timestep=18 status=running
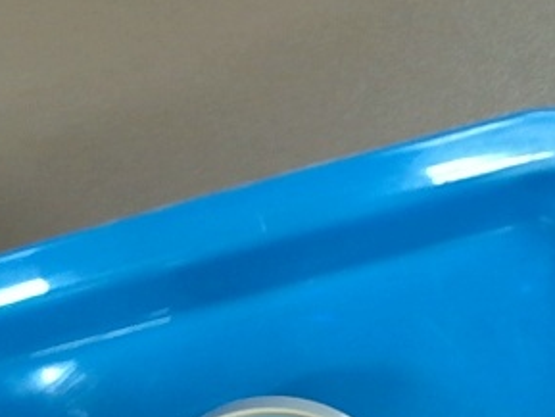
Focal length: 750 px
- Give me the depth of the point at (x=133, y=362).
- about 7.9 inches
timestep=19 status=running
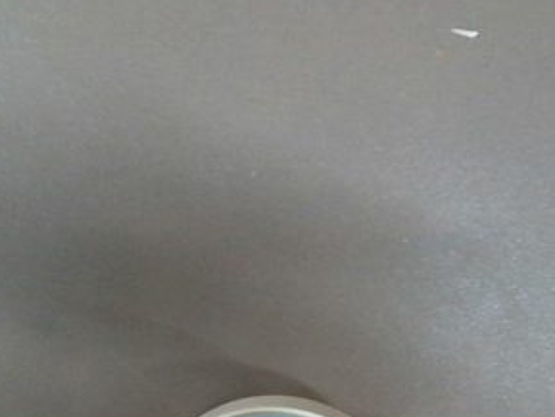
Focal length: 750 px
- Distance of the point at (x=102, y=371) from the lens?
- about 7.4 inches
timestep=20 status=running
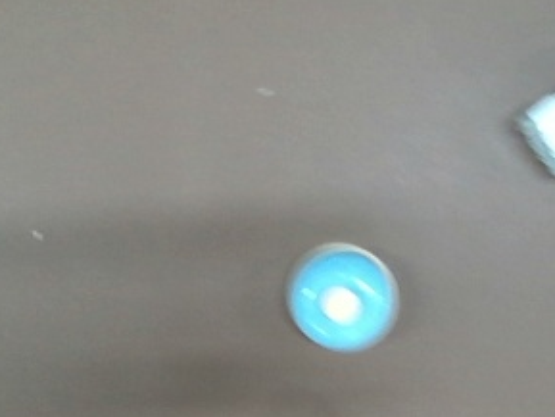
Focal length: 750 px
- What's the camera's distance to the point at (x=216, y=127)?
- about 18.0 inches
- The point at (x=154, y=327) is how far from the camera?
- about 18.3 inches
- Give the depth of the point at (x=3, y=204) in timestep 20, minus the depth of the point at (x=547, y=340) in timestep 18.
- 11.2 inches
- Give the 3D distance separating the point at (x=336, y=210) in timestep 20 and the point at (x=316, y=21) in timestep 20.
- about 4.4 inches
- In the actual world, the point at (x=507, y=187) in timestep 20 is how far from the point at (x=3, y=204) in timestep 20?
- about 12.2 inches
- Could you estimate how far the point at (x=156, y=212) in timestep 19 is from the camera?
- about 7.5 inches
